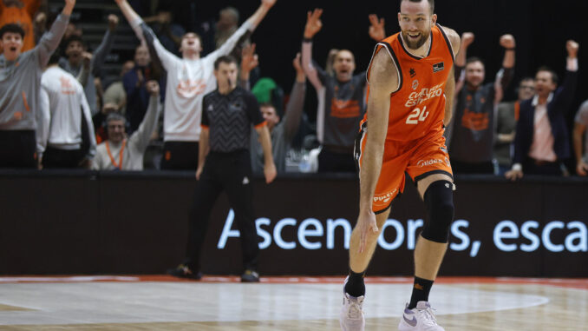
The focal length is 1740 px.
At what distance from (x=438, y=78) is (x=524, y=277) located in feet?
30.1

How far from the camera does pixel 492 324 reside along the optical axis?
1151 cm

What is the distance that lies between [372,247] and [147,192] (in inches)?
306

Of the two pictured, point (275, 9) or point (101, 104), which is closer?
point (101, 104)

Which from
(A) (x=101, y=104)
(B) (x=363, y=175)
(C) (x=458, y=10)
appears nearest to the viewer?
(B) (x=363, y=175)

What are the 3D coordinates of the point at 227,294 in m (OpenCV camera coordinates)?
(-0.56, 1.08, 14.67)

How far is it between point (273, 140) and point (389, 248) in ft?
7.09

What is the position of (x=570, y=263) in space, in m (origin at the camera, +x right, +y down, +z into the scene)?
(3.01, 1.07, 18.95)

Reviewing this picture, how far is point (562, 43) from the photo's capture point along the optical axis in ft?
88.1

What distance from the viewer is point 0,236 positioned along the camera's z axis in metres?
17.3

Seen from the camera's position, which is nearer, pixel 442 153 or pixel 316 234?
pixel 442 153

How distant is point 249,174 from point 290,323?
19.0 feet

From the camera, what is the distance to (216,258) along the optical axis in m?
18.1

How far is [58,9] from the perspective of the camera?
25.2 meters

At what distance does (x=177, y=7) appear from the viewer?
86.5 feet

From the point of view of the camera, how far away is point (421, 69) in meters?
9.94

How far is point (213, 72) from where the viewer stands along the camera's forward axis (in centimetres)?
1805

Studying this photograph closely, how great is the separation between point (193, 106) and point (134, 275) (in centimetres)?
185

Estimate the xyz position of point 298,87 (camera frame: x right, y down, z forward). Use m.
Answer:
(0.05, -0.87, 19.36)

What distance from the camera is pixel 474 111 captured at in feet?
62.3

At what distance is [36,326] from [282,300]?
3786mm

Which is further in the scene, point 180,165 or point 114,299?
point 180,165

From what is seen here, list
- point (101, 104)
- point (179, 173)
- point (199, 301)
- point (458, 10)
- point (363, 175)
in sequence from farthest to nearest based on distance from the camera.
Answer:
1. point (458, 10)
2. point (101, 104)
3. point (179, 173)
4. point (199, 301)
5. point (363, 175)
